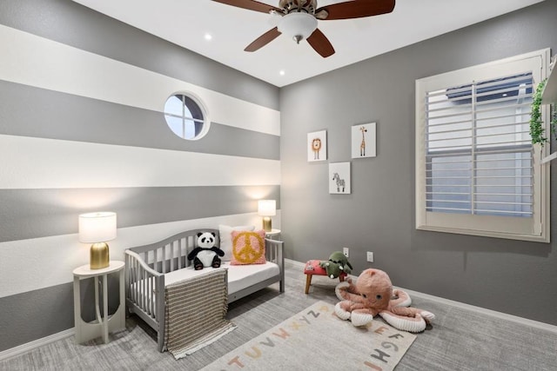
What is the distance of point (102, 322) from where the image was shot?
7.23ft

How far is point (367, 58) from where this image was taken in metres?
3.32

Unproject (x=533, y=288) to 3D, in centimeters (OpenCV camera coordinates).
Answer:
(227, 92, 236)

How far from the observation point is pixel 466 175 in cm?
262

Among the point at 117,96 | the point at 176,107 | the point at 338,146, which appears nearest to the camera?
the point at 117,96

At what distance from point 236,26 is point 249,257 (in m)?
2.44

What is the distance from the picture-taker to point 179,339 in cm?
210

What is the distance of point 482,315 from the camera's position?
2543 mm

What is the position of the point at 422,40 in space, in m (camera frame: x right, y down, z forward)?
(1.58, -1.59, 2.90)

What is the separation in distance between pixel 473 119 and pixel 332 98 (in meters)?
1.70

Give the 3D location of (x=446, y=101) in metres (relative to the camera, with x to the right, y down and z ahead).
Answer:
(1.70, -0.85, 2.68)

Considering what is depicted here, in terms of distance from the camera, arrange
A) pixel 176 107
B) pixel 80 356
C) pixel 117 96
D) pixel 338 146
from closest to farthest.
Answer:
1. pixel 80 356
2. pixel 117 96
3. pixel 176 107
4. pixel 338 146

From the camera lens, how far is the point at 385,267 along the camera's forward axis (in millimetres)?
3219

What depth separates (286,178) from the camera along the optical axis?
168 inches

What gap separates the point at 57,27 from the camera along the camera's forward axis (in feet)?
7.27

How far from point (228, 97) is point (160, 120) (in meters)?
1.03

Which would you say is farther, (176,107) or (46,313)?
(176,107)

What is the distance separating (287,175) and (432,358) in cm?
288

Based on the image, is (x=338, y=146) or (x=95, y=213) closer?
(x=95, y=213)

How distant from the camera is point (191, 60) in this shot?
3.13 metres

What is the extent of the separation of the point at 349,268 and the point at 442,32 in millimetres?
2734

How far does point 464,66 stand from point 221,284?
10.5ft

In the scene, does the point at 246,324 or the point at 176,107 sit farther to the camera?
the point at 176,107
